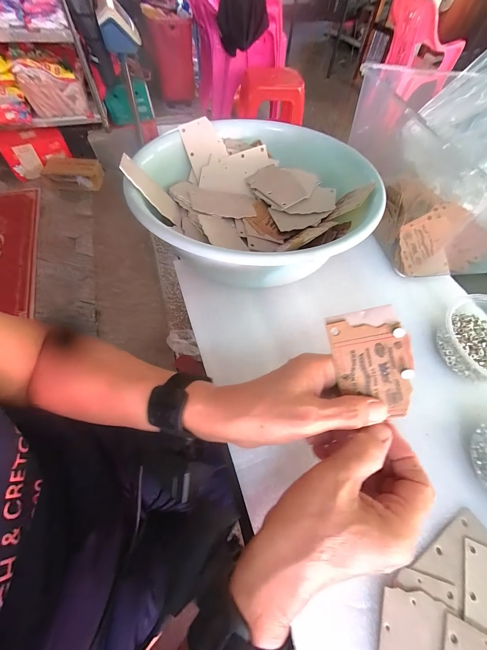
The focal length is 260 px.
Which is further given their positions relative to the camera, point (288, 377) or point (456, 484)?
point (456, 484)

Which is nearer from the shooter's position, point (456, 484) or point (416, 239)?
point (456, 484)

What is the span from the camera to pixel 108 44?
48.88 inches

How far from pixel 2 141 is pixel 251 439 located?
227.1 centimetres

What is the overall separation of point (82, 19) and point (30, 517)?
192.2 cm

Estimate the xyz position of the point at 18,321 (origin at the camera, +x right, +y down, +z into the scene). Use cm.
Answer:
(-21.0, -0.3, 24.2)

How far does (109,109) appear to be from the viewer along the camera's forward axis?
160.2 cm

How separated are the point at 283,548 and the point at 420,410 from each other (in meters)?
0.212

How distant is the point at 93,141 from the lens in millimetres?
1639

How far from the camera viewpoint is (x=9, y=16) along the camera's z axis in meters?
1.171

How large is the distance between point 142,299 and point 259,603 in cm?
122.3

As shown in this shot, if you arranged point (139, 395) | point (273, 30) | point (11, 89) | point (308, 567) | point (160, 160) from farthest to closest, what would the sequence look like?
point (273, 30)
point (11, 89)
point (160, 160)
point (139, 395)
point (308, 567)

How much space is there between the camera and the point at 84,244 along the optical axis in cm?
136.9

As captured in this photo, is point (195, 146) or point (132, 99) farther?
point (132, 99)

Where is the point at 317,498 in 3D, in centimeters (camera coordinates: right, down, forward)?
(4.5, 10.6, 15.8)

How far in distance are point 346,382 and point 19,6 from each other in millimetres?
2053

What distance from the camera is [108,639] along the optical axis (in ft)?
0.950

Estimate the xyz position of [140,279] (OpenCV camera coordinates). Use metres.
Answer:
(-0.506, -0.224, 1.268)

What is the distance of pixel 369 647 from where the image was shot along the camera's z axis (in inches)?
7.39

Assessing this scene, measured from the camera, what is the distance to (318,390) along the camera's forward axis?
0.640 feet

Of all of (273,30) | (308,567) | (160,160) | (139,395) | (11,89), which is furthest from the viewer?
(273,30)

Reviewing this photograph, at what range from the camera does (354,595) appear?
203 millimetres

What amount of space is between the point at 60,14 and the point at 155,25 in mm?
635
